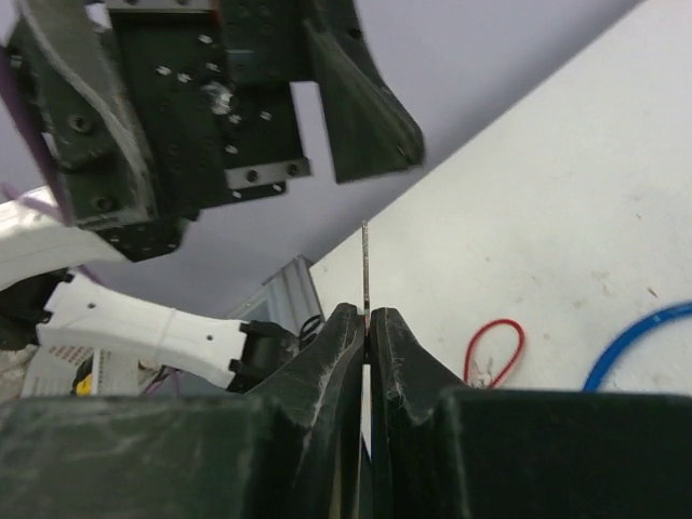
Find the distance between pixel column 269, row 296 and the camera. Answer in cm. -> 83.9
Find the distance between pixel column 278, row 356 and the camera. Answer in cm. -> 54.6
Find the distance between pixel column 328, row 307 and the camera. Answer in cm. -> 73.1
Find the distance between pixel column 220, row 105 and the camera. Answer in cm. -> 20.7
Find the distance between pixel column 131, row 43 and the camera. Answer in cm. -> 19.4
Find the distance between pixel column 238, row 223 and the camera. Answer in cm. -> 78.3
